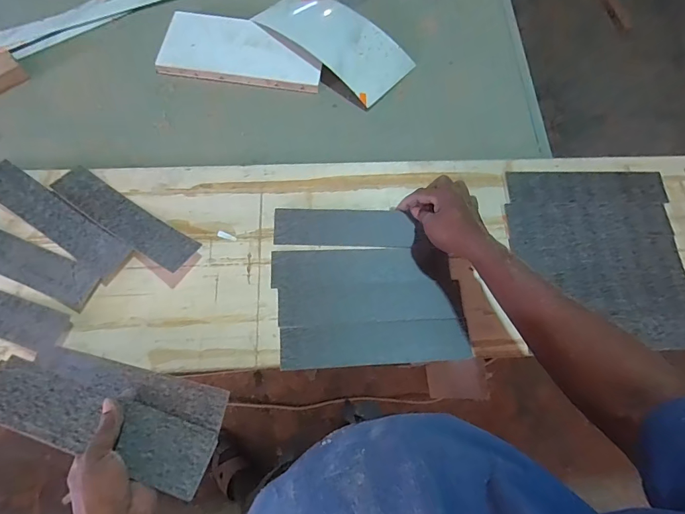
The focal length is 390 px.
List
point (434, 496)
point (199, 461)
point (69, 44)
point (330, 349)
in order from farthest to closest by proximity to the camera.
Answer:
point (69, 44) > point (330, 349) > point (199, 461) > point (434, 496)

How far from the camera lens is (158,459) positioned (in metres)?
0.41

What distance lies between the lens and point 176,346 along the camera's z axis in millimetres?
530

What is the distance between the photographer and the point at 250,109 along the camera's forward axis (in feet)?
2.22

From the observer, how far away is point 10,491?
4.142ft

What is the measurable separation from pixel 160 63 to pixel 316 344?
1.892ft

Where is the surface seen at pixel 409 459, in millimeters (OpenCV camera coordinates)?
(49, 150, 292)

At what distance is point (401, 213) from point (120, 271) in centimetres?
41.5

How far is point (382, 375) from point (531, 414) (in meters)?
0.47

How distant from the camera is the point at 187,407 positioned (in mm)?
441

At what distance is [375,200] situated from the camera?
0.61 m

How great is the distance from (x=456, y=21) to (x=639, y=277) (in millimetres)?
563

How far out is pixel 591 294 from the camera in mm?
570

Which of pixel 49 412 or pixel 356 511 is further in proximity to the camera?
pixel 49 412

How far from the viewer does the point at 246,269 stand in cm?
56.9

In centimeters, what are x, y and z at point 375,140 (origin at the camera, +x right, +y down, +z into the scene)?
(5.8, -20.7, 70.4)

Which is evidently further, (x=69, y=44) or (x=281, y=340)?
(x=69, y=44)

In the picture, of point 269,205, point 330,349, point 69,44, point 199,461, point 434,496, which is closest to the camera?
point 434,496

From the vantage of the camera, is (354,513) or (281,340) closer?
(354,513)

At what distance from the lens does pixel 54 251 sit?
570mm

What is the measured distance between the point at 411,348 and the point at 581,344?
0.22m

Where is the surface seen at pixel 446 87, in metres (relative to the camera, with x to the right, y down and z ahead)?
(0.192, -0.311, 0.726)

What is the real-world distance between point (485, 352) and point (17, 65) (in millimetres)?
921
